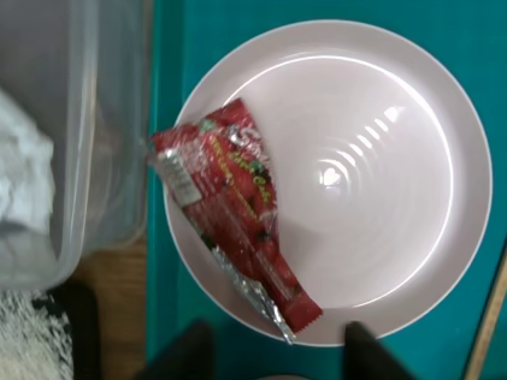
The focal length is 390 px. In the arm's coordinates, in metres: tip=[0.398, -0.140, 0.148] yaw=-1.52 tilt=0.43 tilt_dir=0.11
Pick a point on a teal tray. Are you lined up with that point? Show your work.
Teal tray: at (493, 28)
Spot straight below the gripper: (282, 260)
Offset right in the image: about 0.126 m
Offset up in the image: about 0.135 m
Image right, in the arm's axes = (cos(yaw), sin(yaw)) = (cos(-1.52), sin(-1.52)) = (0.051, -0.999)
Image up, in the arm's axes = (-sin(yaw), cos(yaw)) = (0.999, 0.051)
Move = offset right * image right + offset up * image up = 0.126 * (0.051, -0.999) + 0.135 * (0.999, 0.051) = (0.141, -0.119) m
New position = tip + move = (0.398, -0.140) + (0.141, -0.119) = (0.539, -0.259) m
Length of the move = sqrt(0.141^2 + (-0.119)^2) = 0.185 m
Lined up (within 0.02 m)? 0.185 >= 0.02, so no
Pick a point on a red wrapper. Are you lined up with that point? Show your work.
Red wrapper: at (210, 156)
Spot straight below the gripper: (282, 260)
Offset right in the image: about -0.038 m
Offset up in the image: about 0.052 m
Image right, in the arm's axes = (cos(yaw), sin(yaw)) = (cos(-1.52), sin(-1.52)) = (0.051, -0.999)
Image up, in the arm's axes = (-sin(yaw), cos(yaw)) = (0.999, 0.051)
Move = offset right * image right + offset up * image up = -0.038 * (0.051, -0.999) + 0.052 * (0.999, 0.051) = (0.050, 0.041) m
New position = tip + move = (0.398, -0.140) + (0.050, 0.041) = (0.448, -0.099) m
Length of the move = sqrt(0.050^2 + 0.041^2) = 0.065 m
Lined up (within 0.02 m)? 0.065 >= 0.02, so no
